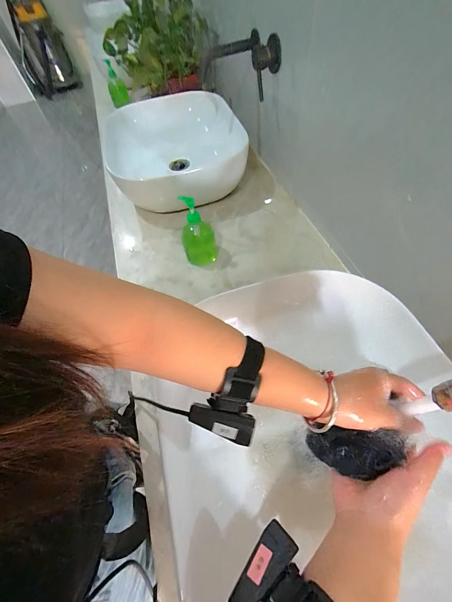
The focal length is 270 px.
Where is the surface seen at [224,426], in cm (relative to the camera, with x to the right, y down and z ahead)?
(-0.1, 12.8, 27.2)

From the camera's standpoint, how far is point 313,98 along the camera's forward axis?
0.719 metres

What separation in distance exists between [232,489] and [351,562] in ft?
0.628

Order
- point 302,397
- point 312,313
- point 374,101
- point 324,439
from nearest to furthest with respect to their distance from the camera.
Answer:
1. point 302,397
2. point 324,439
3. point 312,313
4. point 374,101

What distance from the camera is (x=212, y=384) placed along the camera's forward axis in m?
0.263

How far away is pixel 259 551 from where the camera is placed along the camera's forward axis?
232mm

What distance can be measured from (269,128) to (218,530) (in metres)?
0.938

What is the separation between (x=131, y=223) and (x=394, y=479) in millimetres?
779

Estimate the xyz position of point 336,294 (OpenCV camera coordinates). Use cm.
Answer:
(19.0, -1.1, 45.5)

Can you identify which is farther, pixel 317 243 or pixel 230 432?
pixel 317 243

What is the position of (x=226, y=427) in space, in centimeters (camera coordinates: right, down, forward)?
(0.0, 13.0, 27.1)

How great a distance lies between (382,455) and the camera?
27.4 centimetres

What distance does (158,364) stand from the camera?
24.5 centimetres

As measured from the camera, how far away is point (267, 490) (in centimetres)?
37.5

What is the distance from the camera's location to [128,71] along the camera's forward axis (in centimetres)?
105.2

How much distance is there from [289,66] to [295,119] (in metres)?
0.142

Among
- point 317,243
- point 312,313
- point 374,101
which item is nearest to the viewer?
point 312,313

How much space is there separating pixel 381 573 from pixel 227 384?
187 millimetres

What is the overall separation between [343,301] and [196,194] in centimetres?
48.3

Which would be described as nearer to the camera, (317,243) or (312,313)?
(312,313)

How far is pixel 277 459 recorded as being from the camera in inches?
15.76

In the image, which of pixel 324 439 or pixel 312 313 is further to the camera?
pixel 312 313

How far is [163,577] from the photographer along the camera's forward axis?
1.196ft
